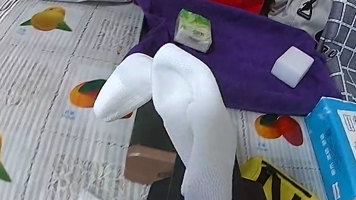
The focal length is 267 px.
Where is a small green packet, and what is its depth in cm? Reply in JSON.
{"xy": [194, 30], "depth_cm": 39.5}
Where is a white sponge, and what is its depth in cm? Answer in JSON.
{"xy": [292, 66], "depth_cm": 42.7}
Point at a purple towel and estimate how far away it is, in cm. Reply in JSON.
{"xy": [244, 67], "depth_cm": 42.9}
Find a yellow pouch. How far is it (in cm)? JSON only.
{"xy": [285, 188], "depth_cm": 28.1}
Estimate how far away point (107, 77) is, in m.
0.331
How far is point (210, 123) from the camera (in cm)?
10.1
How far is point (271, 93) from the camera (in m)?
0.360
